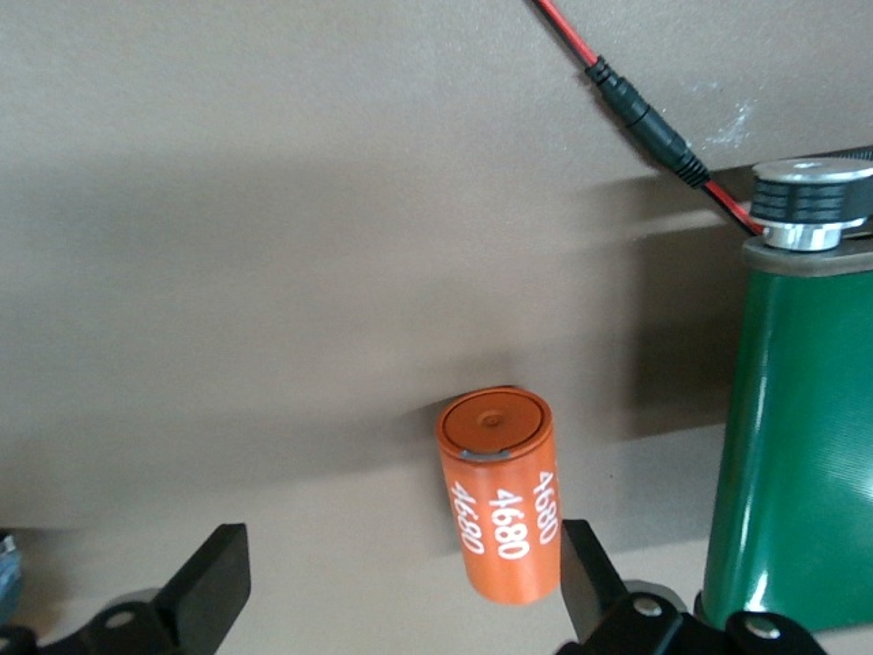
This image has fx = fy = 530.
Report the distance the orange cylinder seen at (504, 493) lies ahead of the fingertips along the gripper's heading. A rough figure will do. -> Approx. 0.03 metres
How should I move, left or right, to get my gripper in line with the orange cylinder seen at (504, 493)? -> Right
